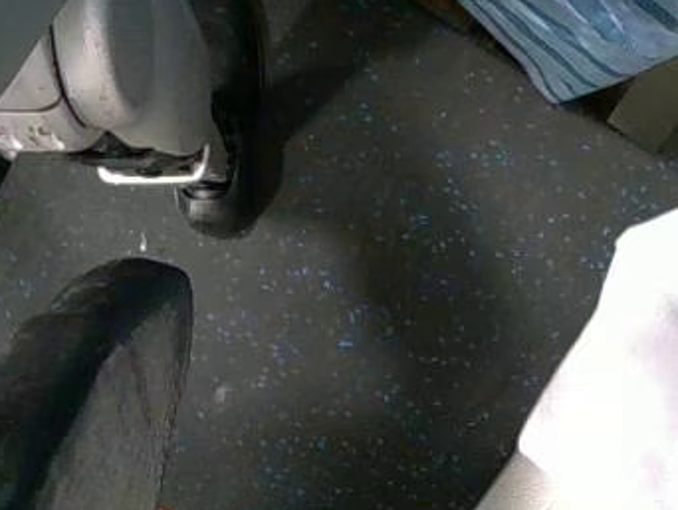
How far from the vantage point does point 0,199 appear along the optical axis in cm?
67.7

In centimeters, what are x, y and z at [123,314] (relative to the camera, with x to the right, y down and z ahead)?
(-2.1, 0.6, 7.9)

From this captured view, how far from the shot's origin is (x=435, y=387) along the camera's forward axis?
66.9 cm

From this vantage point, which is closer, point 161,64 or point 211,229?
point 161,64

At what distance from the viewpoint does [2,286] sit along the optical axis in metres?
0.691

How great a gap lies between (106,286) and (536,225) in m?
0.578

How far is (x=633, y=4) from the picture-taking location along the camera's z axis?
32.4 centimetres

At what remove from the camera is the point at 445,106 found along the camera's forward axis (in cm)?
62.1

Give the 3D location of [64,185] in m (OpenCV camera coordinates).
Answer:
(-0.226, -0.058, 0.668)

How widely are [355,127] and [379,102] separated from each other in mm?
28

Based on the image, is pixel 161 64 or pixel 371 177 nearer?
pixel 161 64

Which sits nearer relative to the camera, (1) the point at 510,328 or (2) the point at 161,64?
(2) the point at 161,64

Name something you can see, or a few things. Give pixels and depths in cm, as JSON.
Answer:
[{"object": "dark speckled mat", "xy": [389, 316], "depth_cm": 66.1}]

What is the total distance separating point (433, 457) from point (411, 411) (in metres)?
0.044

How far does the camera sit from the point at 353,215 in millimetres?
646

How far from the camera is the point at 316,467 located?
69.5 centimetres

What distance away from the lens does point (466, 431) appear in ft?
2.216

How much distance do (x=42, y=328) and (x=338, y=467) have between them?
25.29 inches
